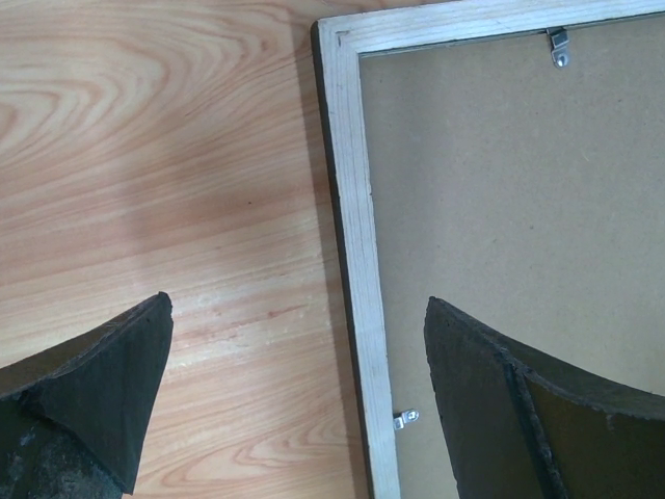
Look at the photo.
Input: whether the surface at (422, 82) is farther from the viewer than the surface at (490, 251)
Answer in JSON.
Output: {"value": false}
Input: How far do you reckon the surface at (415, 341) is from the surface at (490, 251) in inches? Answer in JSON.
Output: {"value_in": 2.5}
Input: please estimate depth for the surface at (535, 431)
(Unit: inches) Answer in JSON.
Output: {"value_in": 3.2}
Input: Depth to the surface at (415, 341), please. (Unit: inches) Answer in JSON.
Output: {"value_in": 9.9}
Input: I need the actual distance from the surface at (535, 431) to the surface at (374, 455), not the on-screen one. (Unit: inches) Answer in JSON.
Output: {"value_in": 7.5}
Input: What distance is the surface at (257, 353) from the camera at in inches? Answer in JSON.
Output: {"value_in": 9.3}
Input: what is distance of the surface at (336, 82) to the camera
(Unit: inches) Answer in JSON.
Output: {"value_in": 7.6}
